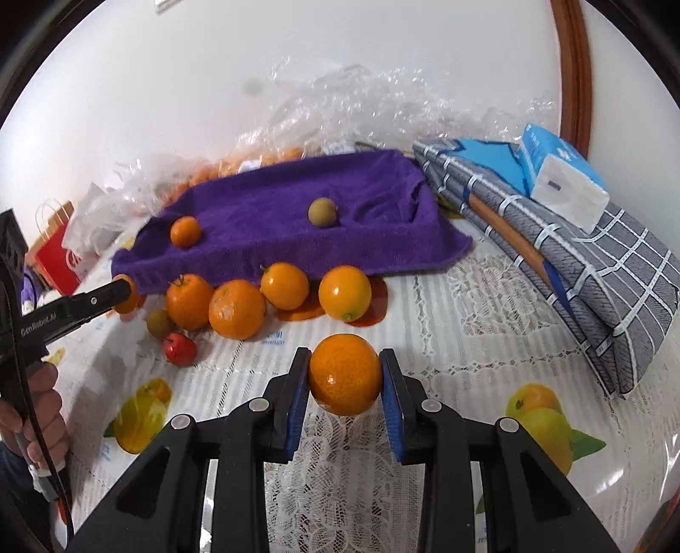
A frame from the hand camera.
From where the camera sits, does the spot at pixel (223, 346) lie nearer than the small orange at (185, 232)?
Yes.
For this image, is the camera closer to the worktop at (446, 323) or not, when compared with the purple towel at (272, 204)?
Yes.
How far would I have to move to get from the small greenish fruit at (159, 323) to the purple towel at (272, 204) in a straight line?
20.0 cm.
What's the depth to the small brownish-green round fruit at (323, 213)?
23.5 cm.
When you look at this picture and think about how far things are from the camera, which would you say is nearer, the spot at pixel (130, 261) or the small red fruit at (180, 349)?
The small red fruit at (180, 349).
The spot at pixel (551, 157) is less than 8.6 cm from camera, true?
No.
